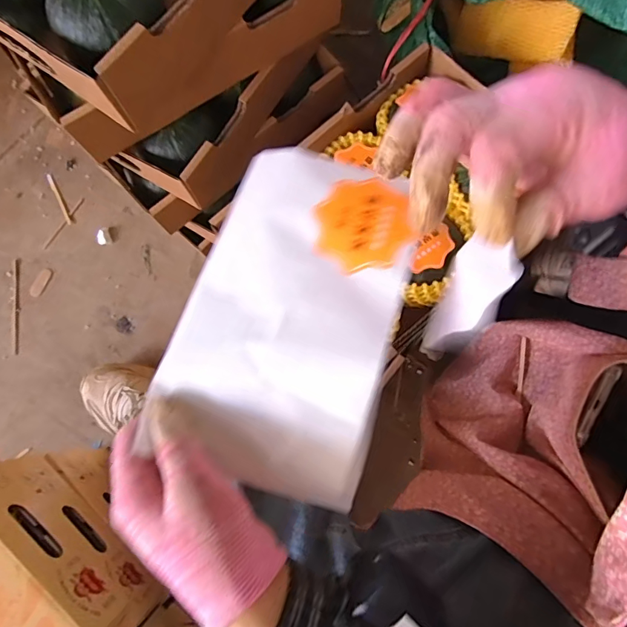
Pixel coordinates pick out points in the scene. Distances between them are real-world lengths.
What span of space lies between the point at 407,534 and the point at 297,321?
230mm

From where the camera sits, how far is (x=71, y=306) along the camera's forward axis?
69.7cm

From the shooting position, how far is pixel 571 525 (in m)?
0.377

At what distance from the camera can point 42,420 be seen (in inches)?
25.98

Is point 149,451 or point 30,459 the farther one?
point 30,459

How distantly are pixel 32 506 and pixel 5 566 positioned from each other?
0.071 metres

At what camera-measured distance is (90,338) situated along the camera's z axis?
0.688 metres

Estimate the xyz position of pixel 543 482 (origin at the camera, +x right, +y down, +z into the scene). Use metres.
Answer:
(0.217, 0.159, 0.415)

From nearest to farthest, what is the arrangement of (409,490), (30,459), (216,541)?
(216,541) < (409,490) < (30,459)

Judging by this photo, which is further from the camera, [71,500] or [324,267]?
[71,500]

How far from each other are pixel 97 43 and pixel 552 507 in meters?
0.537

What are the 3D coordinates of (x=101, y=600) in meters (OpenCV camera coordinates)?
(-0.190, 0.257, 0.395)

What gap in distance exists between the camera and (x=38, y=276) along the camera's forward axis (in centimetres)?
69.9

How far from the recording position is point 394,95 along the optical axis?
47.2cm

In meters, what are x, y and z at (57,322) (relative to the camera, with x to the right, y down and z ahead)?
(-0.403, 0.015, 0.693)

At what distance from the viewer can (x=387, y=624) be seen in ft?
0.768

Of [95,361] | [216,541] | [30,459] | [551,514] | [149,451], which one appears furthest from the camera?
[95,361]

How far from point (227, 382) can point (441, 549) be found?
23.4 centimetres

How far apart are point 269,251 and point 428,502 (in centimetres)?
29.1

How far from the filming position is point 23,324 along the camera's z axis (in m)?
0.692

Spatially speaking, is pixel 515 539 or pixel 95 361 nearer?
pixel 515 539

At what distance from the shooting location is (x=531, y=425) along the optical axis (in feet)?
1.640
